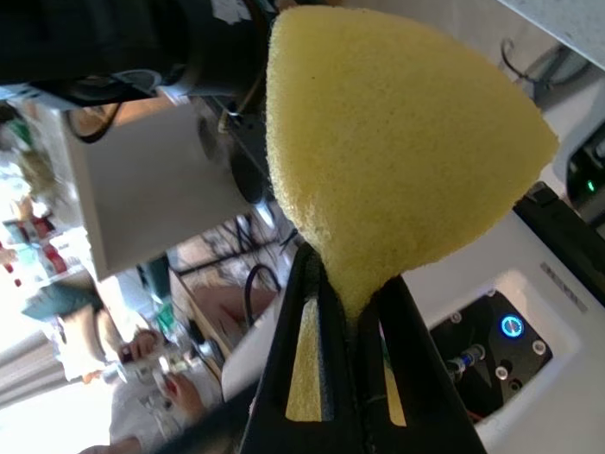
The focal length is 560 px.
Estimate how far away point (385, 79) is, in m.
0.112
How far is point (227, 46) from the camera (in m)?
0.429
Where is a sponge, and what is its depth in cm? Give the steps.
Location: (412, 140)
Endpoints: (305, 7), (463, 244)
Apparent span = √((463 - 305)² + (244 - 7)²) = 285 px
Actual span ≈ 6.2 cm
Depth = focal length · actual span / apparent span = 560 · 6.2 / 285 = 12.2 cm
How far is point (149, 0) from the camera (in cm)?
38.2
